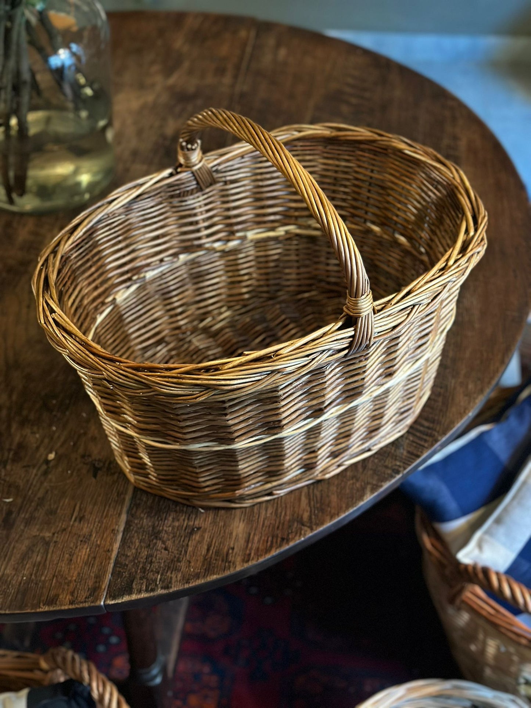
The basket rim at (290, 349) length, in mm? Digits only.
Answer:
415
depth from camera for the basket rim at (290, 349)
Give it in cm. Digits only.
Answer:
87.5
